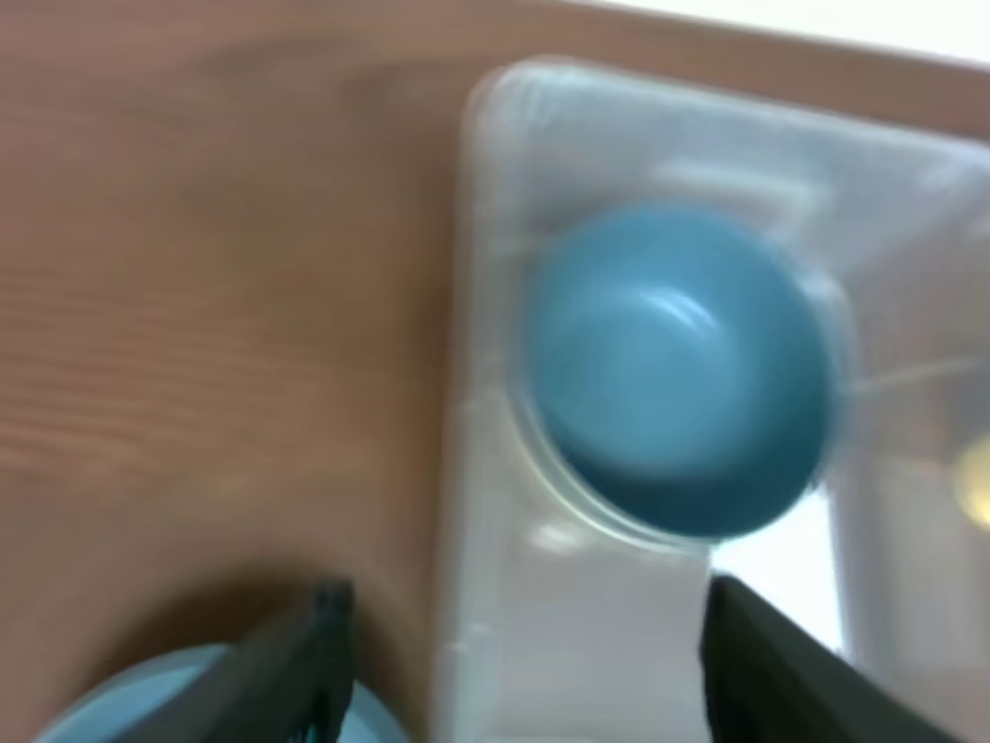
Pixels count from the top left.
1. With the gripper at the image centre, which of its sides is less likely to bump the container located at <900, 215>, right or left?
left
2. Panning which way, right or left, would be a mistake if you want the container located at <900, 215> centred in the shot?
left
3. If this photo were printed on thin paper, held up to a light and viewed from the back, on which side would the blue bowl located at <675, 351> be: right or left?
left
